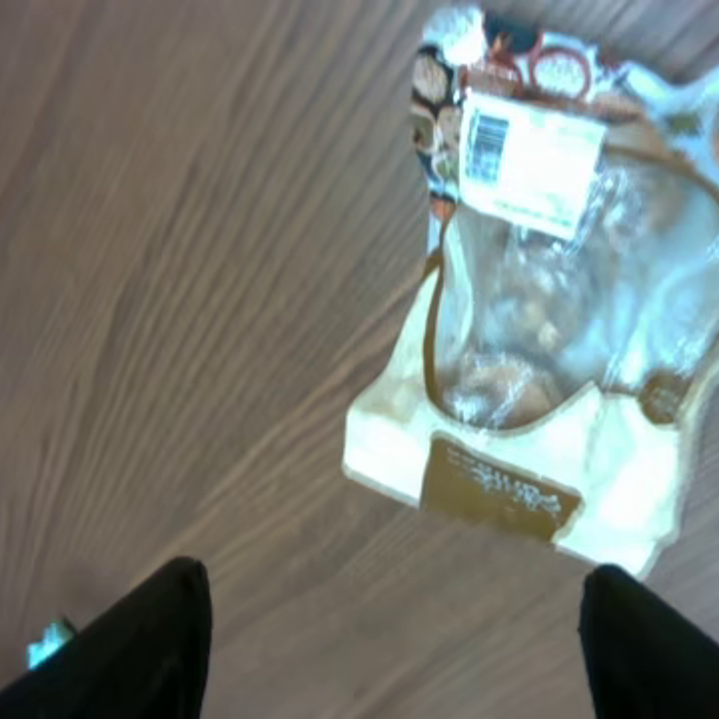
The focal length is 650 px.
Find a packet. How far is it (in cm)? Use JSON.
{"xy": [638, 196], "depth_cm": 21.8}
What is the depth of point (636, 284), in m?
0.233
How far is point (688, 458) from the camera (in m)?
0.277
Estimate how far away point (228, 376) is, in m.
0.368
